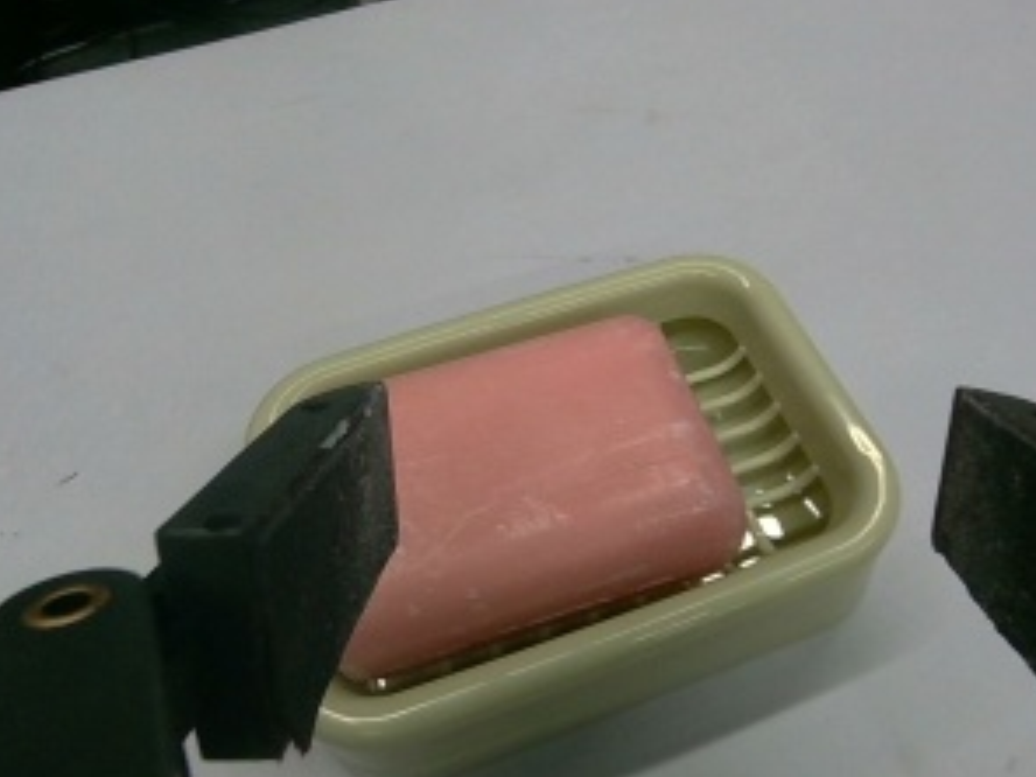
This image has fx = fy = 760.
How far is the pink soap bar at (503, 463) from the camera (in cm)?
14.4
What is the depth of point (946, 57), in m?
0.28
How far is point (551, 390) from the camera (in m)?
0.15
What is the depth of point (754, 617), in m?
0.14
